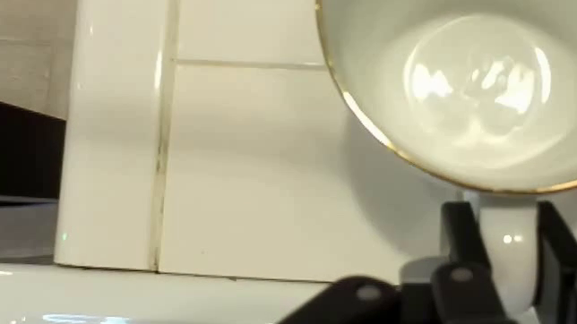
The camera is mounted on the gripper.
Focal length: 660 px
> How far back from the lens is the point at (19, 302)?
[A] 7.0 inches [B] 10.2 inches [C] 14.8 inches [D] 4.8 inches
[B]
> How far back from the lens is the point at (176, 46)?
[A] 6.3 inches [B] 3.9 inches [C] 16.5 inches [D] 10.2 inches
[D]
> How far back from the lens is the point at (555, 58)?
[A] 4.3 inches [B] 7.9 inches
[B]
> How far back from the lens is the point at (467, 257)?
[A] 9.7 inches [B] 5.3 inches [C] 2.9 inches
[B]
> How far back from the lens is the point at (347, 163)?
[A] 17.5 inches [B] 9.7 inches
[B]
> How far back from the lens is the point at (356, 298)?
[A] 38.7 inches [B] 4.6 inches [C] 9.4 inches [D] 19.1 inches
[B]
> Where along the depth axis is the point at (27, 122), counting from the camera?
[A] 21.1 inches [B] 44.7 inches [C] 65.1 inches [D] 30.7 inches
[D]
